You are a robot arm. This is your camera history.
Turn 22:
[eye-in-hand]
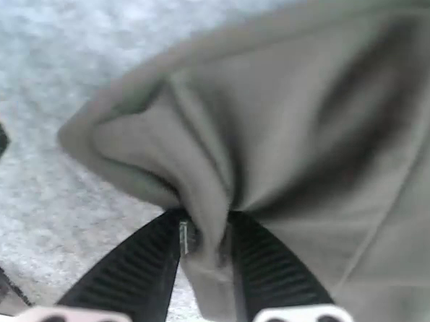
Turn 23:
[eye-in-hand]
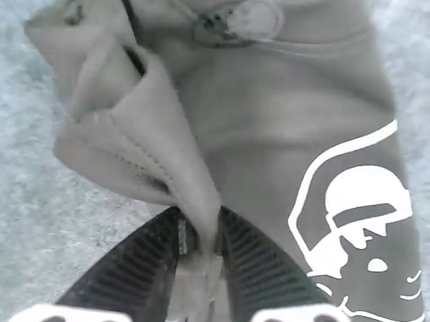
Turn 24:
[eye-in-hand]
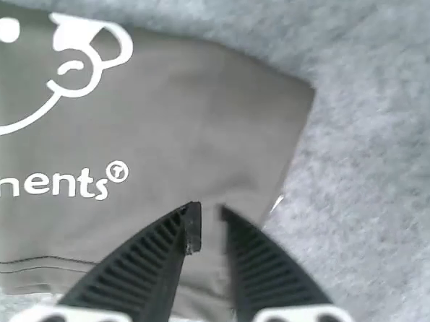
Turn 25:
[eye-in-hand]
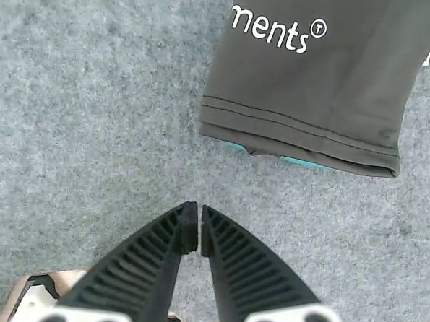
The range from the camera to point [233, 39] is 21.1 cm.
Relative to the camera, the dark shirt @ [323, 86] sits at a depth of 22.7 cm.
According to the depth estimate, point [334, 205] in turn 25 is 28.6 cm from the camera.
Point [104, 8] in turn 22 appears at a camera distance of 7.1 cm.
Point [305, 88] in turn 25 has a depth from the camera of 22.5 cm.
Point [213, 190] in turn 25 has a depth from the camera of 26.5 cm.
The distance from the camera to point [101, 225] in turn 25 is 25.5 cm.
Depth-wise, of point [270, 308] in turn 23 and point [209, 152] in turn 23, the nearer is point [270, 308] in turn 23.
